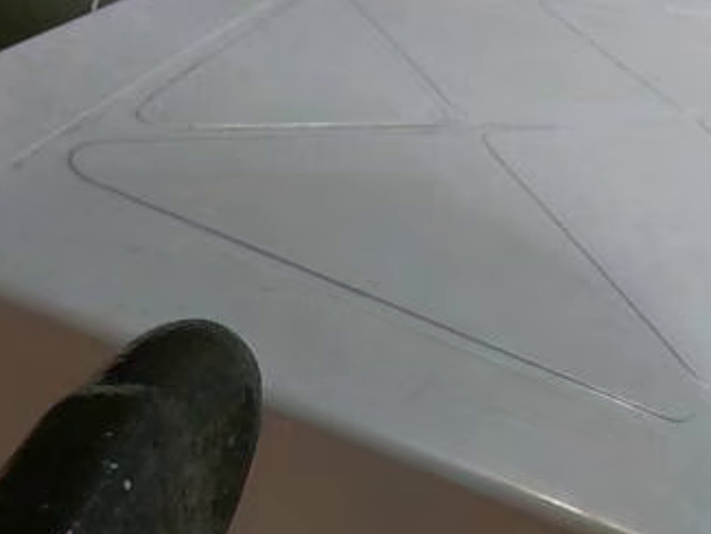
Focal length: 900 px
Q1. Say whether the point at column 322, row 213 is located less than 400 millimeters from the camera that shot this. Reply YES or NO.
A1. YES

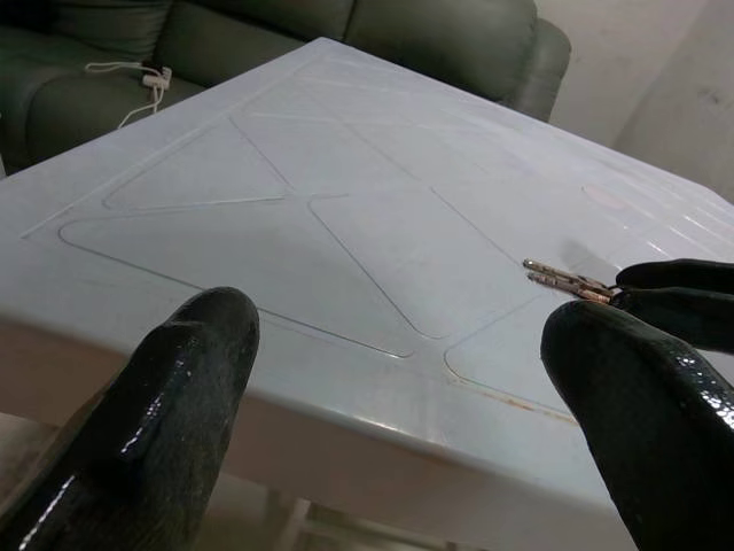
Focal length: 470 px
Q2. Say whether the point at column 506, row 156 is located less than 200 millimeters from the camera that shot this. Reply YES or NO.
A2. NO

